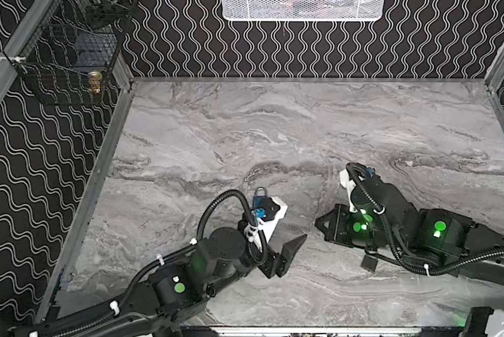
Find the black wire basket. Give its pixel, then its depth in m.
(81, 23), 1.012 m
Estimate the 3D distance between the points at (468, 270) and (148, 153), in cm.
83.8
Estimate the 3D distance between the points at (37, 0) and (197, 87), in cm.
47.7
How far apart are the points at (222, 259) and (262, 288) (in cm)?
31.8
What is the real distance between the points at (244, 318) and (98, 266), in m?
0.356
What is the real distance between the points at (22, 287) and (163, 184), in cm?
34.9
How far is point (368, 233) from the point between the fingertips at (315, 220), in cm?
15.2
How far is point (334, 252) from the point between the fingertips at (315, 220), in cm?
18.2
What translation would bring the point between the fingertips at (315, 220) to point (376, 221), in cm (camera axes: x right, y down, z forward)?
7.5, -4.8, -18.8
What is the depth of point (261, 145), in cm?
106.9
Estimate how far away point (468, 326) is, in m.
0.682
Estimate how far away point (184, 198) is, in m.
0.970
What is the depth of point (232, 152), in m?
1.053
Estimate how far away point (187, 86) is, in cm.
120.3
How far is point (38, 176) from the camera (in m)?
0.844
